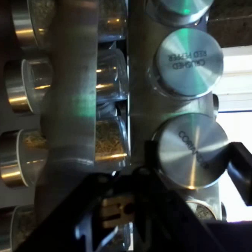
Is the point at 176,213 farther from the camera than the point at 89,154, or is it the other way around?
The point at 89,154

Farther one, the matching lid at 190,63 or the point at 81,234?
The matching lid at 190,63

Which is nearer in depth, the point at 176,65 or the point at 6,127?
The point at 176,65

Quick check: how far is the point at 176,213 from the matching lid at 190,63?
10.2 cm

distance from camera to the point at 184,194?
15.8 cm

